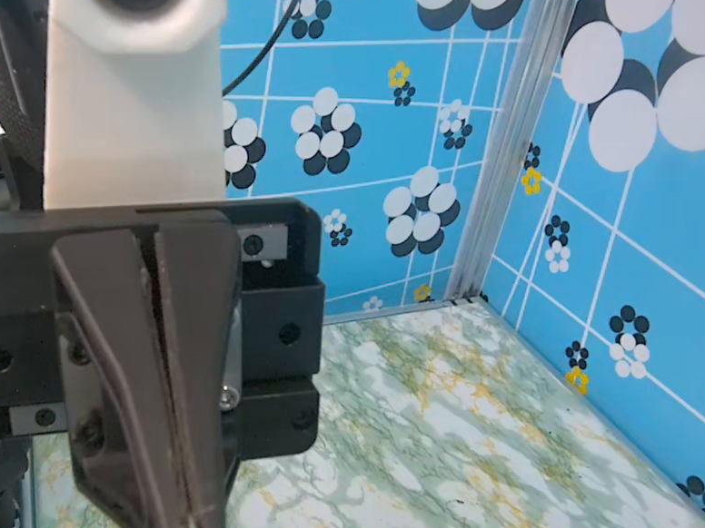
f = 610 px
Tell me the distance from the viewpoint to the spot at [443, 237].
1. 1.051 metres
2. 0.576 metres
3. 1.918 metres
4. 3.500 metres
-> 1
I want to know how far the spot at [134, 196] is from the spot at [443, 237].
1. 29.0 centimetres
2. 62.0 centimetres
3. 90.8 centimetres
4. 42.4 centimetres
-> 3
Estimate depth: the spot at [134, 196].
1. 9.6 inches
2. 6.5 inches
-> 2
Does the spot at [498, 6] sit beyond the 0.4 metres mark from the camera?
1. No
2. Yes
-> 2
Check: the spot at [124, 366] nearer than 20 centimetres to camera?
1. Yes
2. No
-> 1
